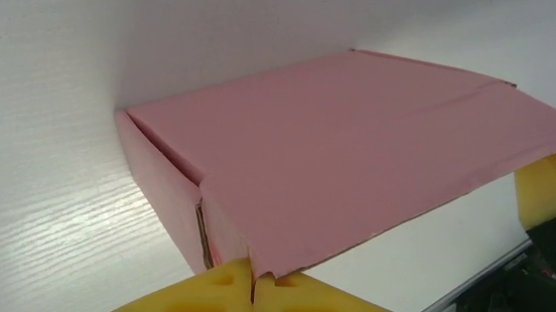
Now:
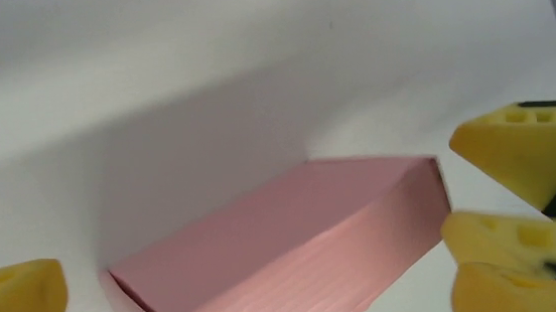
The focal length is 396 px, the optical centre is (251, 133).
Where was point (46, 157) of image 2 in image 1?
out of view
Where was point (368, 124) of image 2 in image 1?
[448, 27]
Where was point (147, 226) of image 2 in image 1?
[214, 52]
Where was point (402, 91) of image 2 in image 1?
[493, 5]
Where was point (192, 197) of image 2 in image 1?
[264, 39]
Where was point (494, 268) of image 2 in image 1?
on the gripper
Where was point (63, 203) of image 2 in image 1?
out of view
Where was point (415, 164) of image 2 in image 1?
moved
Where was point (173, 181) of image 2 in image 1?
[251, 14]
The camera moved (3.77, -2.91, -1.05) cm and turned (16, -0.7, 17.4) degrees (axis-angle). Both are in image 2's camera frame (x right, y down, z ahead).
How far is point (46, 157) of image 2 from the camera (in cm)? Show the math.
Match in image 1: out of view, so can't triangulate
Estimated depth ≈ 19.6 cm
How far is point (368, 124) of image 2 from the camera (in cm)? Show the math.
Match in image 1: (448, 27)
Lens distortion: small
Corrected for the turn = (448, 27) rotated by (-16, 0.7, -17.4) degrees = (421, 86)
Shift in x = 421 - 368 = 53 px
Pixels from centre = 421 - 251 = 170 px
Depth = (focal length * move right - pixels from centre * move ahead) / shift = (396 * 3.77 - 170 * (-1.05)) / 53 = (1492.92 - (-178.5)) / 53 = 1671.42 / 53 = 31.5 cm
